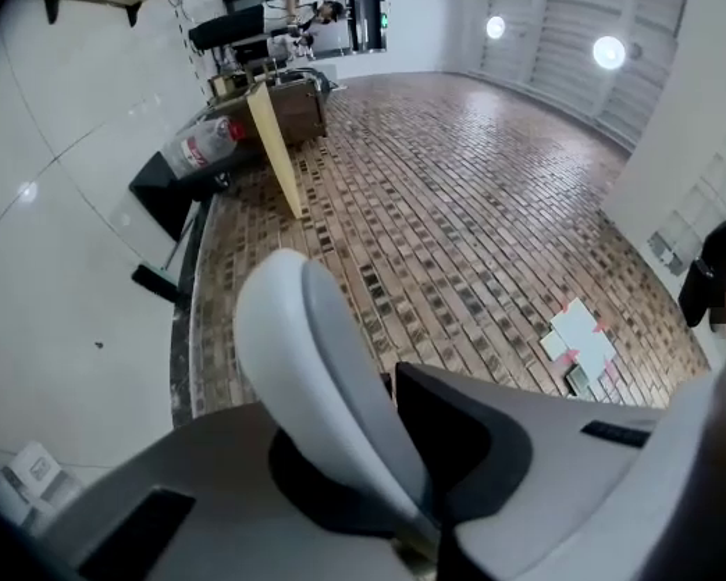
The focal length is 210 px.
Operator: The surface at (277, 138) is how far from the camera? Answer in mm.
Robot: It's roughly 940mm from the lens.
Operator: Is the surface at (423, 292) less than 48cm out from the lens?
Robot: nope
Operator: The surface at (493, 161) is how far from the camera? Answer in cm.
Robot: Estimated at 112.6cm.
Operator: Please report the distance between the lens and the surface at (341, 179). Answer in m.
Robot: It's roughly 1.167m from the lens.
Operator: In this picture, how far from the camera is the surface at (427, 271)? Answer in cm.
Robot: Estimated at 79.0cm.
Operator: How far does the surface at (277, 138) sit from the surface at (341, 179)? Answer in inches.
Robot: That's roughly 17.2in.
